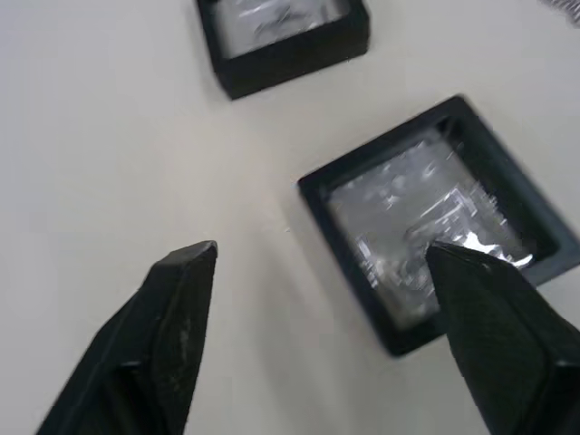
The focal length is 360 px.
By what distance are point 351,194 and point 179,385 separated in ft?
0.283

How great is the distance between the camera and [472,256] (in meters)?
0.084

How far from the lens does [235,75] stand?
0.150m

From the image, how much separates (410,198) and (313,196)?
0.036 metres

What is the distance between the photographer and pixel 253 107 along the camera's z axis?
0.530 feet

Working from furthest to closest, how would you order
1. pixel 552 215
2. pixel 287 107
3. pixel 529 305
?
pixel 287 107 → pixel 552 215 → pixel 529 305

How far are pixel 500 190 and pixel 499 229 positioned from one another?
0.043 feet

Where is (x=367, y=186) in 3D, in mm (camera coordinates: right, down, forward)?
(28, -11, 130)

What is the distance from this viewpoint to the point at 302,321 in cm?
12.8

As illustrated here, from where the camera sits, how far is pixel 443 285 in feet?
0.305

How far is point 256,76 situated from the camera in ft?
0.502

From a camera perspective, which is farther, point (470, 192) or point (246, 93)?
point (246, 93)

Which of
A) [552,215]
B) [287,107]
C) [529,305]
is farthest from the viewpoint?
[287,107]

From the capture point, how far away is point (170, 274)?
0.072 meters

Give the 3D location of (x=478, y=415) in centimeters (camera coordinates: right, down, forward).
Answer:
(4.8, 5.1, 9.0)

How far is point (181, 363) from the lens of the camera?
68 mm

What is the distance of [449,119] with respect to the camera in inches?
4.83

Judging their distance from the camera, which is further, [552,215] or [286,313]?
[286,313]

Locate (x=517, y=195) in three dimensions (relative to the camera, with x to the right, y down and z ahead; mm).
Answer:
(72, -7, 111)

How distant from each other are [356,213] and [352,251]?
1.8 cm

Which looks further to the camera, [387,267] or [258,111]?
[258,111]

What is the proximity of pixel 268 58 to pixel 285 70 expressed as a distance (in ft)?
0.034
